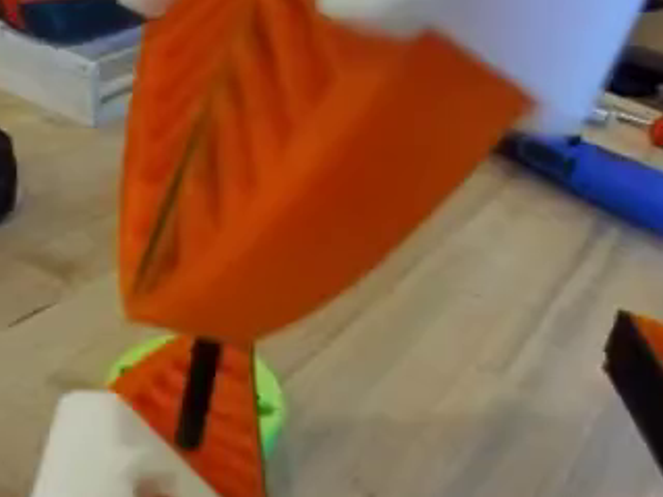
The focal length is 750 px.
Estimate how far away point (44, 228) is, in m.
0.49
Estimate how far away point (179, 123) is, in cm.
14.1
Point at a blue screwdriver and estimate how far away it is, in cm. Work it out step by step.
Pixel: (608, 179)
Opposite edges: (602, 207), (623, 155)
Size in pixels = √((623 − 602)² + (207 − 155)²) = 56 px
True size ≈ 4.5 cm
Depth = focal length × true size / size in pixels = 750 × 4.5 / 56 = 60.3 cm
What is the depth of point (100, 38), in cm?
61.9
